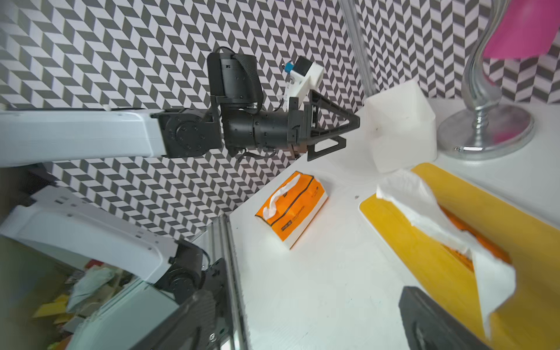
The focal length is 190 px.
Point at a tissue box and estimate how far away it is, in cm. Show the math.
Pixel: (288, 210)
Edges: (272, 230), (319, 181)
Apparent span = sqrt((319 - 272)**2 + (230 - 181)**2) = 68 px
Real span ~ 14.8 cm
Depth = focal length * real span / apparent span = 190 * 14.8 / 68 = 41.4 cm
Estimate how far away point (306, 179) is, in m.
0.456
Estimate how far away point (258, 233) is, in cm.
51.1
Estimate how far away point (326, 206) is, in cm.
46.1
